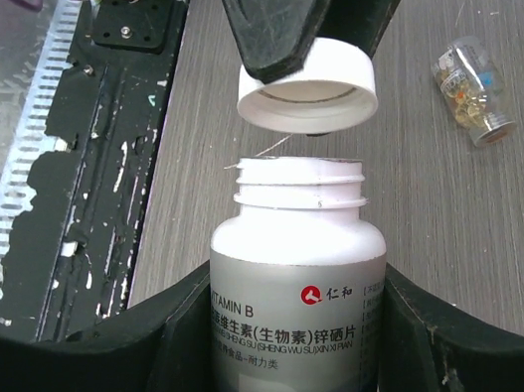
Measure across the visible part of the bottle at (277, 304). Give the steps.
Physical size ≈ 4.5 cm
Endpoints: (212, 304), (380, 304)
Size in pixels = 380 - 212 = 168 px
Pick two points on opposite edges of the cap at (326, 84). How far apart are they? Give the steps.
Physical size ≈ 3.6 cm
Endpoints: (239, 96), (374, 78)
Size in pixels = √((374 - 239)² + (96 - 78)²) = 136 px
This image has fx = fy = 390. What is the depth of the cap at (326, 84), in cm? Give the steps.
Depth = focal length × physical size / size in pixels = 390 × 3.6 / 136 = 10.3 cm
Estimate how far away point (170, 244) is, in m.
0.333
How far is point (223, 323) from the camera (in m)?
0.100
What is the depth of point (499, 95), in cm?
34.4
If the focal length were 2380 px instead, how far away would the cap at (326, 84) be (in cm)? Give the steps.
Depth = focal length × physical size / size in pixels = 2380 × 3.6 / 136 = 63.0 cm
